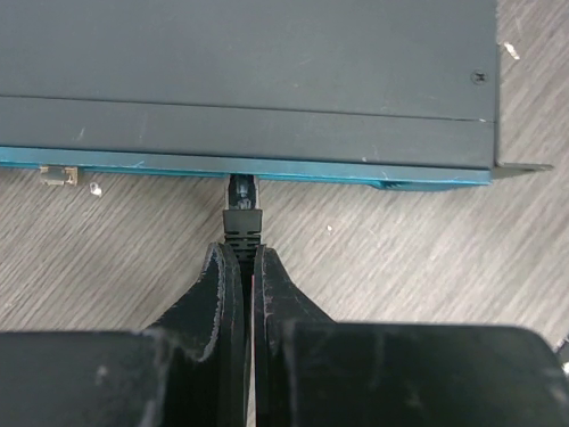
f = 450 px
(1) What distance separates point <145, 254> from the camera?
Solution: approx. 178 millimetres
(2) I need the actual distance from point <529, 95> to point <565, 321>, not the on-screen one.
Solution: approx. 98 millimetres
(3) Is point <529, 95> less than 90 millimetres out from the lens? (Y/N)
Solution: N
(4) What's the range from the camera to point <192, 167>?
Solution: approx. 140 millimetres
(5) How much more remote from the camera is point <565, 321> than point <6, 74>?
Solution: approx. 62 millimetres
(6) If you measured from the camera, how much farther would point <52, 220> be than point <321, 142>?
Solution: approx. 30 millimetres
